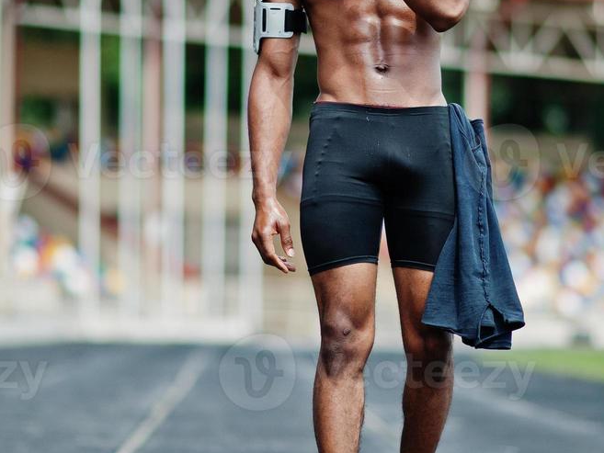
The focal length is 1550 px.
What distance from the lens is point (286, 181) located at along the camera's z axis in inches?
1732

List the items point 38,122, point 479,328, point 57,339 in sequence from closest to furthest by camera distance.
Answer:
point 479,328, point 57,339, point 38,122

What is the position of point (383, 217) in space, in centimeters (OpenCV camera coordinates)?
(26, -3, 485)

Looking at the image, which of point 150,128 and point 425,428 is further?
point 150,128

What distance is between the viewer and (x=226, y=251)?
4534cm

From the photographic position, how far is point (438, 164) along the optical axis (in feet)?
15.6

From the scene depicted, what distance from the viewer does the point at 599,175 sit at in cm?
4973

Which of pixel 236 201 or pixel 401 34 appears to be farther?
pixel 236 201

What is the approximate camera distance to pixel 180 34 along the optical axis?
3617cm

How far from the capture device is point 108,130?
166 ft

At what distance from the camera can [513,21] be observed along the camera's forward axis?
4125cm

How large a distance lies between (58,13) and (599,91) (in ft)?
79.0

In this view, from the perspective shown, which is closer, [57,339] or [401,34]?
[401,34]

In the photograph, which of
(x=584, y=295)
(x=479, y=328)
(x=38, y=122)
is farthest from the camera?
(x=38, y=122)

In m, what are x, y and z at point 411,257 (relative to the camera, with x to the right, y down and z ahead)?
(0.34, 0.10, 4.79)

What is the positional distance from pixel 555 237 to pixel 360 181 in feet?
131

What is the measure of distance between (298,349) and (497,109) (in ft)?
82.1

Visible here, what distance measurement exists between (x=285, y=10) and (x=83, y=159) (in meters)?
32.9

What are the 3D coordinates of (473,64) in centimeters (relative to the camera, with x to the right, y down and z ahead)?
(457, -430, 4117)

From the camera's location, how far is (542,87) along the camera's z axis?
182ft

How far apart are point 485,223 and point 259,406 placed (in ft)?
31.4

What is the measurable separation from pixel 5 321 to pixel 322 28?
27.4 m

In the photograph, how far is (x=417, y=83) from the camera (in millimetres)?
4830
